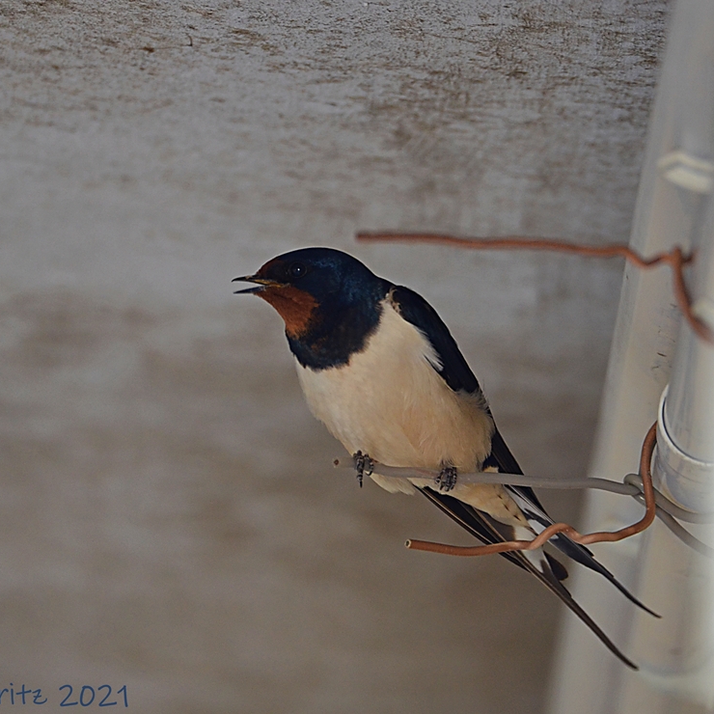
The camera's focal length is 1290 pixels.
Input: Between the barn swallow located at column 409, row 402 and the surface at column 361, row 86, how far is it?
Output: 146 mm
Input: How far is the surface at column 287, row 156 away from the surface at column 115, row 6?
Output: 112 mm
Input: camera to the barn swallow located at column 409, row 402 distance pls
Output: 414 mm
